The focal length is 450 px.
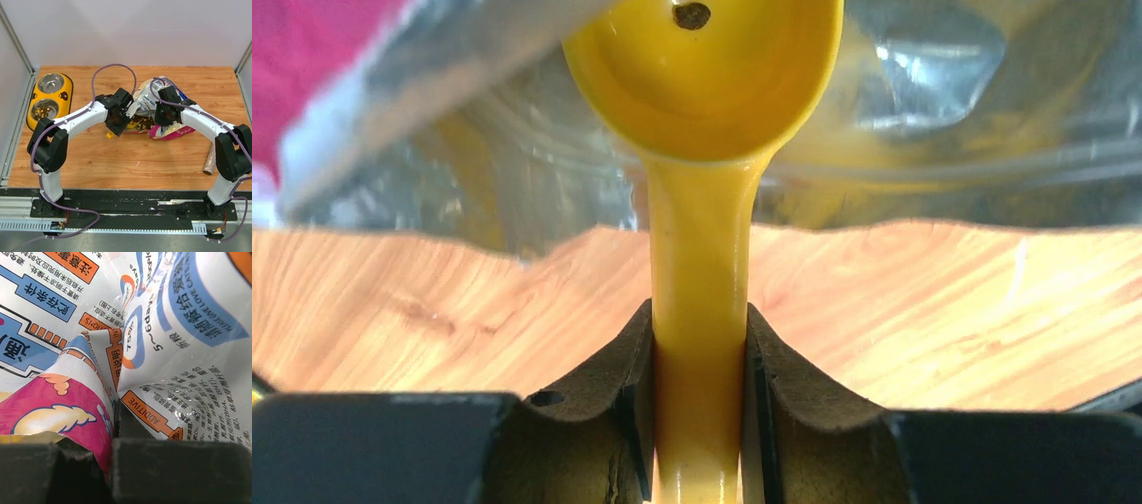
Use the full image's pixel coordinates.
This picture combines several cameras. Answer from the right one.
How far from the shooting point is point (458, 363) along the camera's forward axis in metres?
0.248

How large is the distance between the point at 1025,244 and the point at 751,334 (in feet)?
0.526

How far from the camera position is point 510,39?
0.150 m

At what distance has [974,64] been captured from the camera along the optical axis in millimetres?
164

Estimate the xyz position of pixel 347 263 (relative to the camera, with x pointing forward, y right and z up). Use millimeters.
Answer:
(215, -171, -3)

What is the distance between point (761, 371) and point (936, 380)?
0.199 m

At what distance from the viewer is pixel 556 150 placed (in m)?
0.181

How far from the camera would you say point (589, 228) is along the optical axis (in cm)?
20.2

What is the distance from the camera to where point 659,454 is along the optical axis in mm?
112

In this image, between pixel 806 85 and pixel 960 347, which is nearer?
pixel 806 85

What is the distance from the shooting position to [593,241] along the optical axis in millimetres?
206

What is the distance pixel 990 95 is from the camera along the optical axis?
0.563ft

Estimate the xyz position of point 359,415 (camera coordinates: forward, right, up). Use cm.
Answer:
(3.2, -2.5, -1.1)

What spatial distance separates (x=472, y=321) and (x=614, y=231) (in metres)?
0.096

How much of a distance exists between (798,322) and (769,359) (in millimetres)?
135

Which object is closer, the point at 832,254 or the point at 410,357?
the point at 832,254

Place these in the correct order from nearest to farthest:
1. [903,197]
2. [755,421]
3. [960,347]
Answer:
[755,421]
[903,197]
[960,347]
